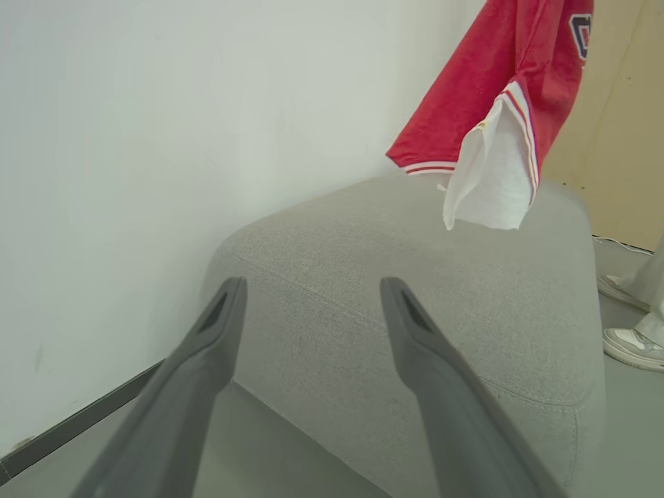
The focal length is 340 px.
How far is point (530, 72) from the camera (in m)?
0.294
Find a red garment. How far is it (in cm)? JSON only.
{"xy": [516, 61], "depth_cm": 31.3}
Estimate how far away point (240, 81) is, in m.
0.569
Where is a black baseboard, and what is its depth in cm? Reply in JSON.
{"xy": [42, 445], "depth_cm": 49.6}
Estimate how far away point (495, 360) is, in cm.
33.7
